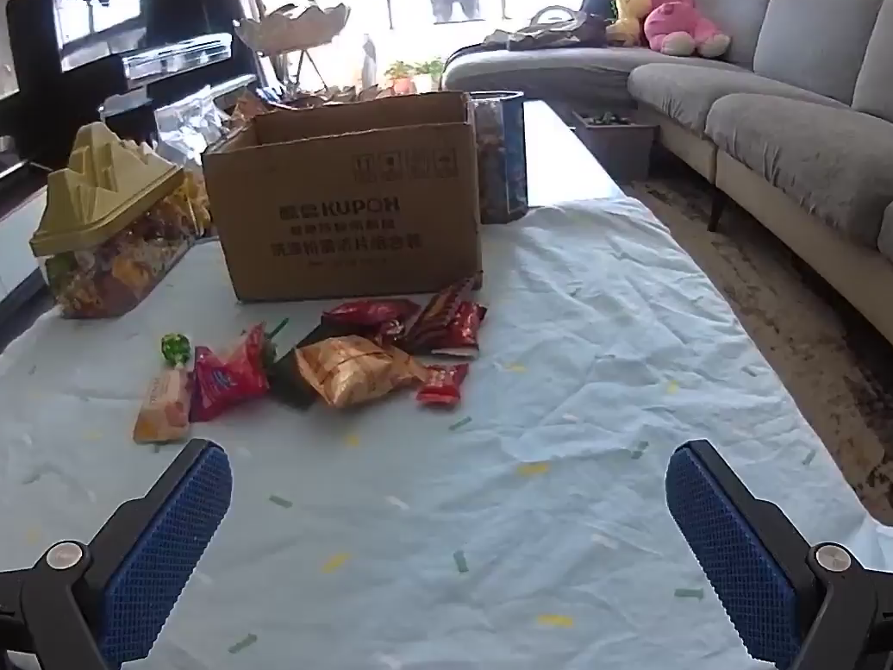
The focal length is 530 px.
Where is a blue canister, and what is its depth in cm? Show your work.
Pixel: (500, 157)
Endpoints: (497, 90), (501, 223)
Size in the image = sqrt((501 - 497)^2 + (223 - 90)^2) = 133 px
Real size ≈ 14.6 cm
Distance from the camera = focal length * real size / size in the image = 530 * 14.6 / 133 = 58.2 cm
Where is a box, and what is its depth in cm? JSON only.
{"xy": [356, 222], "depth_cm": 43.0}
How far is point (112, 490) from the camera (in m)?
0.276
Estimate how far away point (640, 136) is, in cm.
173.2
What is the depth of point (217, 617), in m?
0.204
